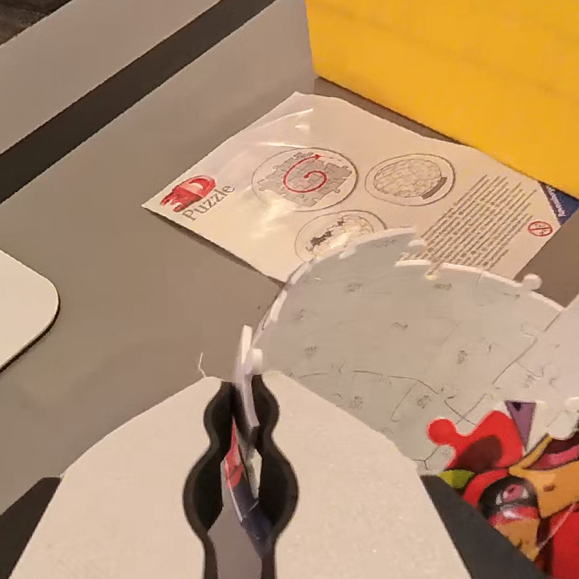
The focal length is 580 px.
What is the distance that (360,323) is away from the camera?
183 millimetres

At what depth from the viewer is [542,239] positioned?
32.9 cm

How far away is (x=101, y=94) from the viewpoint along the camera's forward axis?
18.92 inches

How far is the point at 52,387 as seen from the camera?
0.279 meters

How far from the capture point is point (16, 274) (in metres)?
0.337
